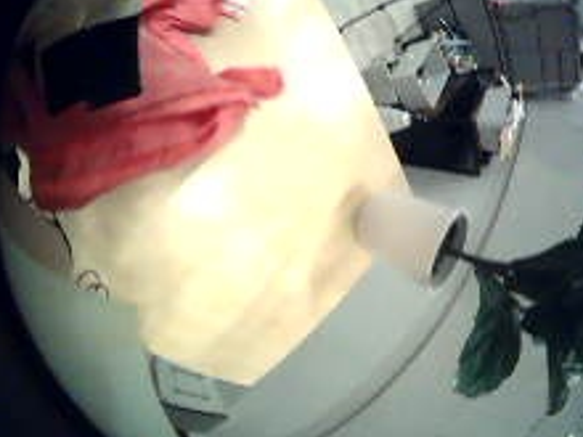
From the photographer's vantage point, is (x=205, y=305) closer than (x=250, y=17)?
No

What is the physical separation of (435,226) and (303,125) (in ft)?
0.990

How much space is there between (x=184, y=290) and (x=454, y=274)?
3.127 ft

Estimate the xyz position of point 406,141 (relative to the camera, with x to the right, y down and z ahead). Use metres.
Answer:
(0.778, -0.509, 1.129)

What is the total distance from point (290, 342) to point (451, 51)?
188.4 centimetres

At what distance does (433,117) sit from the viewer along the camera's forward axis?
2.637 ft

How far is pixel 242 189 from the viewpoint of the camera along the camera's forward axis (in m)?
0.342

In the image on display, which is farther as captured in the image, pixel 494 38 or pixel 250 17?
pixel 494 38

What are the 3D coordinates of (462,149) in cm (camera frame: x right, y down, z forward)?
(94.4, -34.8, 78.9)

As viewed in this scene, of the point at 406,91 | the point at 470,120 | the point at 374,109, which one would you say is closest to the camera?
the point at 374,109

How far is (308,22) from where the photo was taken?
0.254m

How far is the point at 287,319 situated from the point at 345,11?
5.363 feet

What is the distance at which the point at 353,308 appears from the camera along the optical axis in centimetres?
93.7

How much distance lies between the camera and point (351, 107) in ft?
1.155

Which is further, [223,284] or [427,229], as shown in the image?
[223,284]

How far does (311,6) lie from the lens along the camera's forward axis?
23.9cm

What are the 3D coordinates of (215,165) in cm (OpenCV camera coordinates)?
(-12.3, -7.8, 31.2)

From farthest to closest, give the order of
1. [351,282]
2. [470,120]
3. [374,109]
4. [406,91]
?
1. [406,91]
2. [470,120]
3. [351,282]
4. [374,109]

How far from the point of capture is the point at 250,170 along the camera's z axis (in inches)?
13.17

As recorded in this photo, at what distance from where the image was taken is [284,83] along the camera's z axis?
0.291m

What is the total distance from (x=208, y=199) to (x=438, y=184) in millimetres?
1262

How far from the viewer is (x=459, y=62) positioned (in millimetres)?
787

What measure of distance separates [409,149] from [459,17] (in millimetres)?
1285
